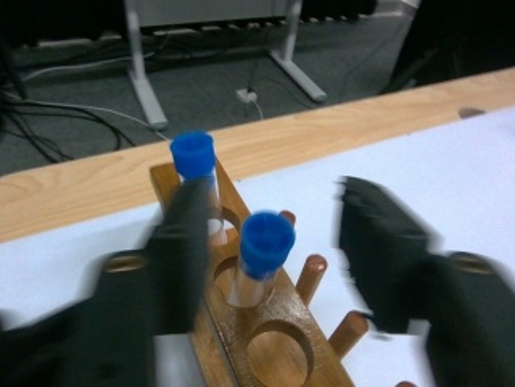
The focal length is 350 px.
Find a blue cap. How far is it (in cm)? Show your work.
Location: (192, 147)
Edge pixels: (174, 158), (214, 151)
Span in the image = sqrt((214 - 174)**2 + (158 - 151)**2) = 41 px
True span ~ 1.5 cm
Depth = focal length * true span / span in the image = 350 * 1.5 / 41 = 12.8 cm
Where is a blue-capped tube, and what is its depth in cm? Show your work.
Location: (267, 231)
Edge pixels: (238, 256), (282, 265)
Span in the image = sqrt((282 - 238)**2 + (265 - 256)**2) = 45 px
True span ~ 1.2 cm
Depth = focal length * true span / span in the image = 350 * 1.2 / 45 = 9.3 cm
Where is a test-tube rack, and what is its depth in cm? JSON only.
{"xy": [247, 344], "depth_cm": 12.1}
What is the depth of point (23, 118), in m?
1.354
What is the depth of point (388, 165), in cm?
33.2
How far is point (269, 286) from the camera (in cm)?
12.1
